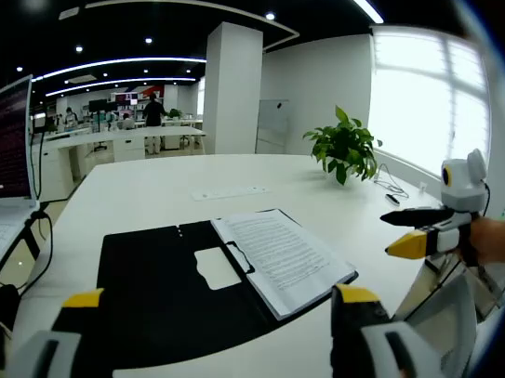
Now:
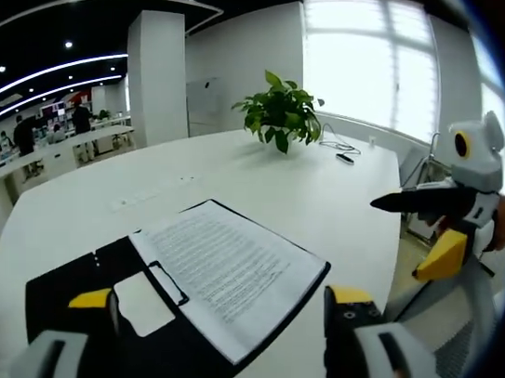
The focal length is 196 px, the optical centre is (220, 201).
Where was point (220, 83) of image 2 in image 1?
[291, 105]
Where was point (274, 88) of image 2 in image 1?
[342, 124]
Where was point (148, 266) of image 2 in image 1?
[225, 243]
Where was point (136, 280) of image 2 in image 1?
[213, 251]
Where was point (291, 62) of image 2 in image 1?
[358, 96]
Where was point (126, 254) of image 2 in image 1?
[206, 233]
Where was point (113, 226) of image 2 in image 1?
[194, 210]
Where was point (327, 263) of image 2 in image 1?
[356, 272]
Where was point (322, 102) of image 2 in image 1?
[380, 143]
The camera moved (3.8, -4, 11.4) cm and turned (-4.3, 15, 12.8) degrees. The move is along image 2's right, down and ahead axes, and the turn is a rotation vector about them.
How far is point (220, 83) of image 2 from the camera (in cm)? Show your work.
Same point in image 1: (291, 105)
Lens distortion: too large to triangulate
Depth by eye ≈ 292.3 cm
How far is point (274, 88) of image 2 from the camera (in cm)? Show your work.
Same point in image 1: (342, 124)
Lens distortion: too large to triangulate
Depth by eye ≈ 73.0 cm
